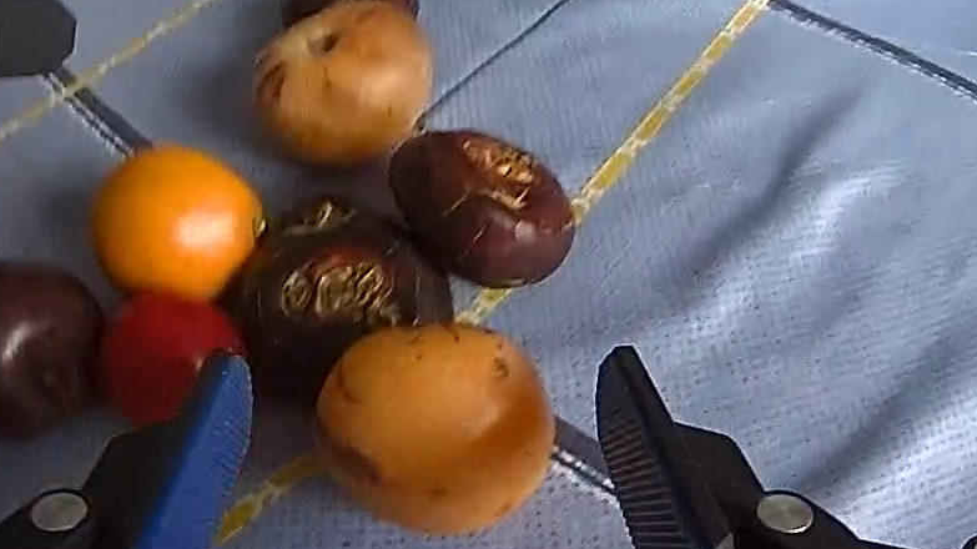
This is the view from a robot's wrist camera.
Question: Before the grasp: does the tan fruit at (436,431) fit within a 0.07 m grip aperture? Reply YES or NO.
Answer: YES.

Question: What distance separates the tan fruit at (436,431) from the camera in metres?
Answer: The image puts the tan fruit at (436,431) at a depth of 0.115 m.

